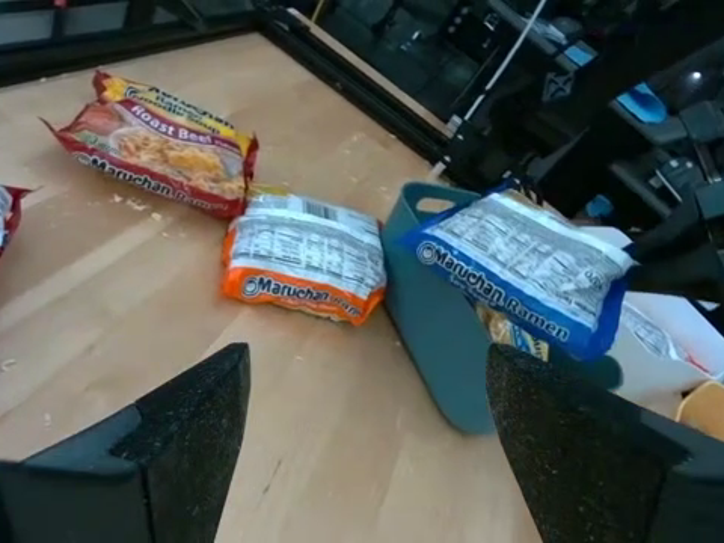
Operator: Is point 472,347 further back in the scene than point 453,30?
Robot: Nope
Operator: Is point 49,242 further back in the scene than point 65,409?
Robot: Yep
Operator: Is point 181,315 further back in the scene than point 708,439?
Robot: Yep
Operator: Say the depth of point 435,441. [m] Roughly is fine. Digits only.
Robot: 0.35
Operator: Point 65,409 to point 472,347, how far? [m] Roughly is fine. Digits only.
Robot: 0.25
